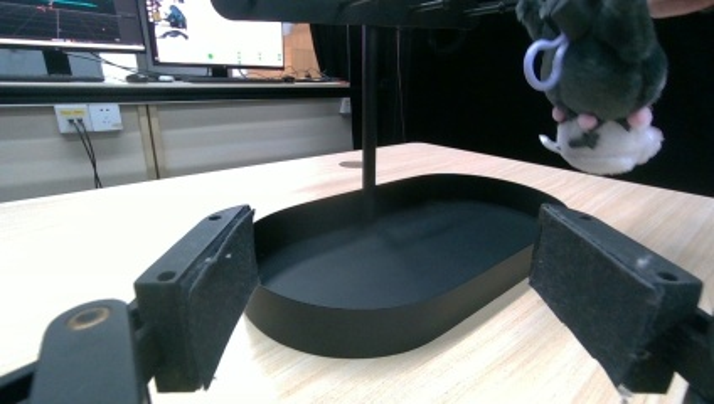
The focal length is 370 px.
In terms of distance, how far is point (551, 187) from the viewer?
475mm

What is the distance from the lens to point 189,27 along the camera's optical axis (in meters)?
1.55

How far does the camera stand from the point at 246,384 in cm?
16.9

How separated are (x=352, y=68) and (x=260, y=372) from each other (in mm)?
1579

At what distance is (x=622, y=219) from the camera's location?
0.38 metres

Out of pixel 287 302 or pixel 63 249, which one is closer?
pixel 287 302

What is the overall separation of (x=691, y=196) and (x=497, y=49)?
2.349 feet

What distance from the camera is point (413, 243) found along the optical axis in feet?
1.01

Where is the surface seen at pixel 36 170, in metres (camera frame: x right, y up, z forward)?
(-0.987, 0.097, 1.115)

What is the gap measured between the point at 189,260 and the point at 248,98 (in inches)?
54.25

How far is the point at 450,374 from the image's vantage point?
0.18 meters

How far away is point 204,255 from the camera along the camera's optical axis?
6.7cm

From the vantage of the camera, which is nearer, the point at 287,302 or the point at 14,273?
the point at 287,302

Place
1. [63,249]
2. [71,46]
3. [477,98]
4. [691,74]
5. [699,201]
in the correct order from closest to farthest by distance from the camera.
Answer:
[63,249]
[699,201]
[691,74]
[477,98]
[71,46]

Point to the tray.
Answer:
(379, 324)

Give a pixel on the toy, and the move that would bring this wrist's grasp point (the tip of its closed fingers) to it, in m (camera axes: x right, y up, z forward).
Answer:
[600,79], offset (0.128, 0.077, 0.092)

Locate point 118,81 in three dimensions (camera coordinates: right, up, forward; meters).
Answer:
(-0.814, 0.413, 1.238)

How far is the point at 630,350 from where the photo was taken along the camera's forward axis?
0.191 ft

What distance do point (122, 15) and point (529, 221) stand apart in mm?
1704
